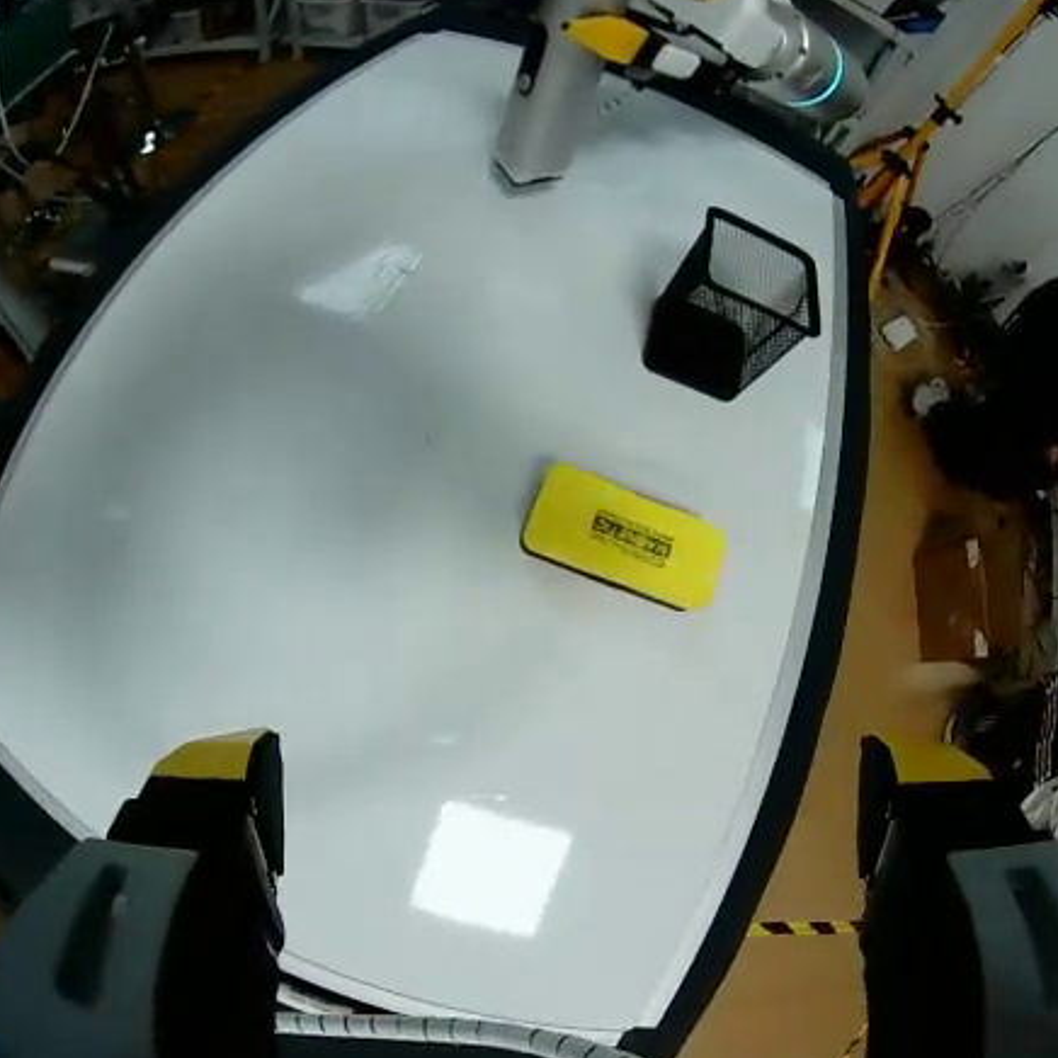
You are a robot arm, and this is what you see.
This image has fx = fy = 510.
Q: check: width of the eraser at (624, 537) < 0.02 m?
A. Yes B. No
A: B
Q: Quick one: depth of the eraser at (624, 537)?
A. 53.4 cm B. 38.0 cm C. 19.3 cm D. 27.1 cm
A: D
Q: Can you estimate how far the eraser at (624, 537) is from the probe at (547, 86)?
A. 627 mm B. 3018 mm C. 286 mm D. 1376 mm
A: C
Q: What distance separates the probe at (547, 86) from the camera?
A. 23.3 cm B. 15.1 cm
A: A
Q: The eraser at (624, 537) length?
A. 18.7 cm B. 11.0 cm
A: B
